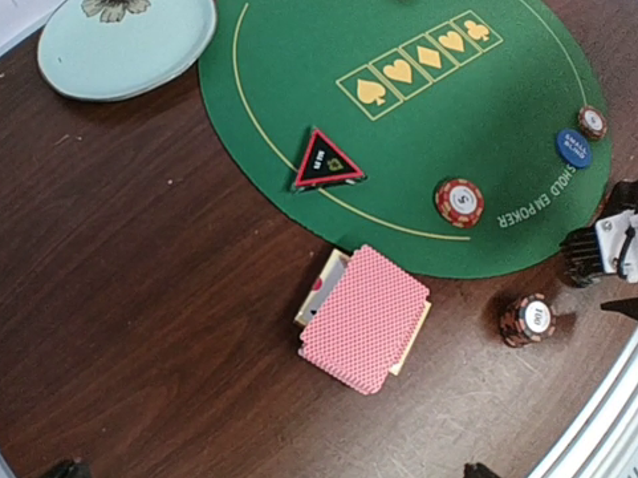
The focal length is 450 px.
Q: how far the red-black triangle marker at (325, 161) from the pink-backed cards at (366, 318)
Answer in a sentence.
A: Taking depth into account, the red-black triangle marker and the pink-backed cards are 14.3 centimeters apart.
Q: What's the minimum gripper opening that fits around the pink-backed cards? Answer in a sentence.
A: The width of the pink-backed cards is 7.1 centimeters.
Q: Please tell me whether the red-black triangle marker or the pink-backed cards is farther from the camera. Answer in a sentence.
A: Of the pair the red-black triangle marker and the pink-backed cards, the one farther out is the red-black triangle marker.
